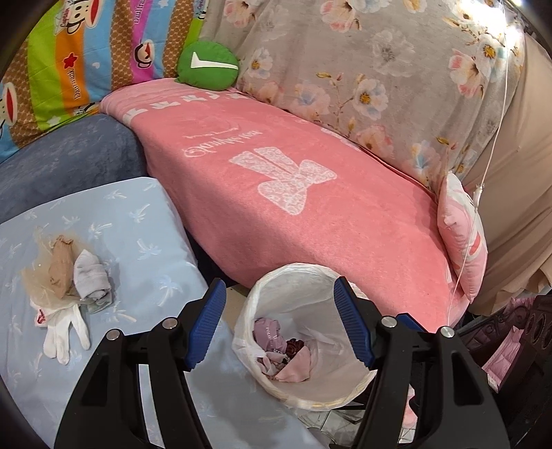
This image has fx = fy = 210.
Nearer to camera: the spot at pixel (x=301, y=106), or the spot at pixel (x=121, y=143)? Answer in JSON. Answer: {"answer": "spot at pixel (x=121, y=143)"}
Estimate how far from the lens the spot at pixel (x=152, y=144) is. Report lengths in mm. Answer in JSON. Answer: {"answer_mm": 498}
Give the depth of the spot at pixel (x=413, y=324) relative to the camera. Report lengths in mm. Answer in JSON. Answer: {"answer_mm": 131}
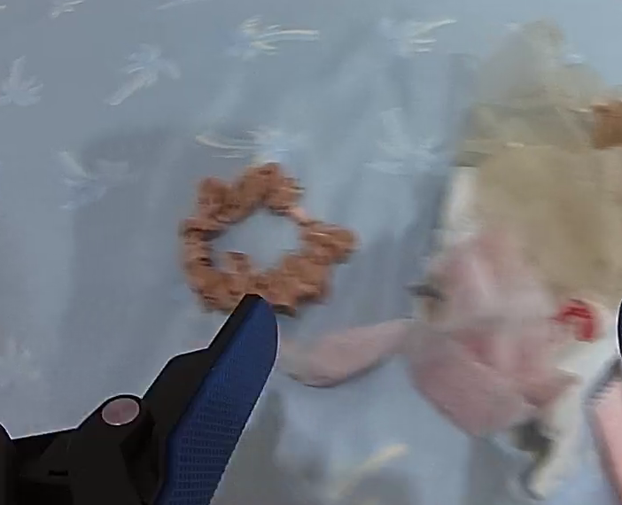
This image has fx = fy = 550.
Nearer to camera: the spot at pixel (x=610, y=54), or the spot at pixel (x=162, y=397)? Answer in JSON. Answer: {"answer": "spot at pixel (x=162, y=397)"}
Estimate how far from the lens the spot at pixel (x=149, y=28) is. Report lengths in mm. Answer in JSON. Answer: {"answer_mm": 325}
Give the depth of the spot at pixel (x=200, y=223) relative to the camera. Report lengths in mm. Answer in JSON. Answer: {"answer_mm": 244}
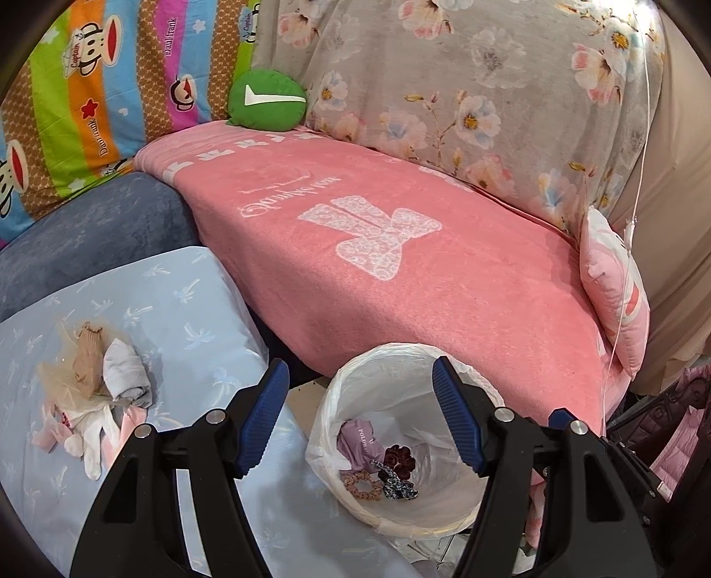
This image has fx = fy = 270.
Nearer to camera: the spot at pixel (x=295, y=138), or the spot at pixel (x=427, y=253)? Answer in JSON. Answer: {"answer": "spot at pixel (x=427, y=253)"}
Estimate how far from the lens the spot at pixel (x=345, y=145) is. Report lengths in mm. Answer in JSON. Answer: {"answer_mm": 926}
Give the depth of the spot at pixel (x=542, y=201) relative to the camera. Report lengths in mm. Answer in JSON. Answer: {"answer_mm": 708}
